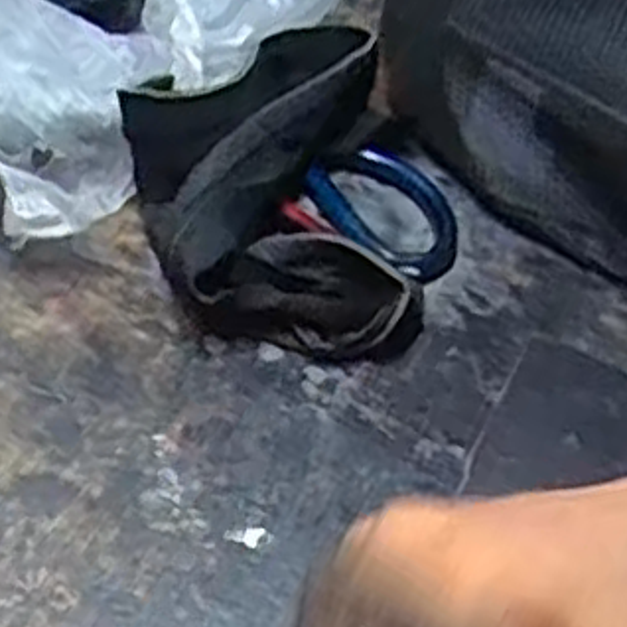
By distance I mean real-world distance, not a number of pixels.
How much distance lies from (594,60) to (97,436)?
0.837ft

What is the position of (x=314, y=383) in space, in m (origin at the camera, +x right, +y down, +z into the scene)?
(0.000, 0.025, 0.417)

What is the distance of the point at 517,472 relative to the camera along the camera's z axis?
0.403 metres

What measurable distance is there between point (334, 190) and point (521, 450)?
13.9 centimetres

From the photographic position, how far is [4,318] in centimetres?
41.8

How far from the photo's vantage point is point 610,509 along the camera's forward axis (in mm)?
248

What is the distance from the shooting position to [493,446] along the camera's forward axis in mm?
407

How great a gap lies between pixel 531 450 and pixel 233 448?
0.103 metres

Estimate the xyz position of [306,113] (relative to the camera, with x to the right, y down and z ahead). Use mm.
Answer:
(-3, -80, 473)

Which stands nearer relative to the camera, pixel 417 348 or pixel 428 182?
pixel 417 348

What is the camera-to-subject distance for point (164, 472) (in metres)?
0.378

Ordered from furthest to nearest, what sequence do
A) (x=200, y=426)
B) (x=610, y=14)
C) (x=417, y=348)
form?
1. (x=610, y=14)
2. (x=417, y=348)
3. (x=200, y=426)

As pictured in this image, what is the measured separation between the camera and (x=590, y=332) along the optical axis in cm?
45.5

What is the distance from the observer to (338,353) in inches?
16.70

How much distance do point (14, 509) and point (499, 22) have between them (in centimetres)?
28.2

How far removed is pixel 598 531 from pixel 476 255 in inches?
9.93

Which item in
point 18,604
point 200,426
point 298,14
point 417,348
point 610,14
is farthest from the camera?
point 298,14

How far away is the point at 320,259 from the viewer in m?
0.432

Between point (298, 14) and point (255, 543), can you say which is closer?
point (255, 543)

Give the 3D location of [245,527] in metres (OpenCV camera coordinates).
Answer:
(-0.022, 0.068, 0.367)

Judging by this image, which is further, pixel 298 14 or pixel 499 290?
pixel 298 14

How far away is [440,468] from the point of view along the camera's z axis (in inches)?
15.65

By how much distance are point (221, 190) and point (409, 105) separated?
0.437 ft
